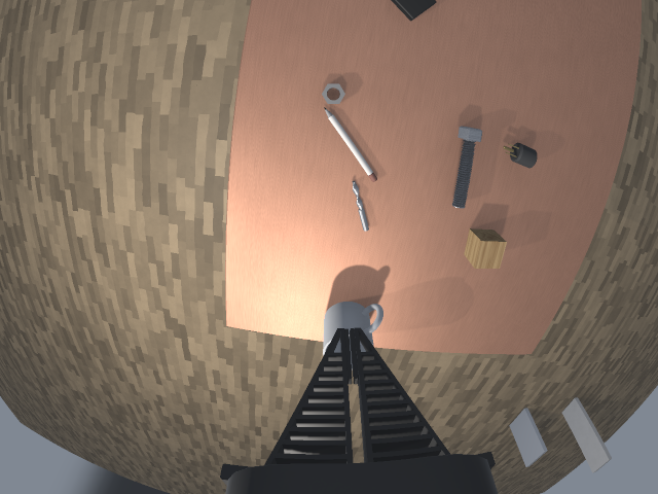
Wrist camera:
<question>How far do you reckon the cube at column 484, row 248 is from the pen at column 351, row 145 (mm)?</question>
<answer>239 mm.</answer>
<question>Give an estimate of the distance between the plug at column 522, row 154 and the bolt at column 466, row 164. Give it in mm.</question>
<answer>88 mm.</answer>
<question>How far is the surface at column 258, row 445 from me, looking through this camera (mm)?</question>
<answer>2063 mm.</answer>
<question>How far does the mug at column 350, row 319 sit from the nut at column 333, row 86 (mm)?</question>
<answer>330 mm.</answer>
<question>What's the range from the camera to the cube at column 484, row 248 (mm)?</question>
<answer>416 mm.</answer>
<question>Looking at this photo, what's the depth of the nut at column 333, row 86 (mm)?</question>
<answer>356 mm.</answer>
<question>Camera distance of the plug at column 522, row 154 (mm)?</question>
<answer>367 mm.</answer>
<question>Distance between the surface at column 32, row 303 and the surface at column 592, row 340 please
Give it in mm.</question>
<answer>4035 mm.</answer>
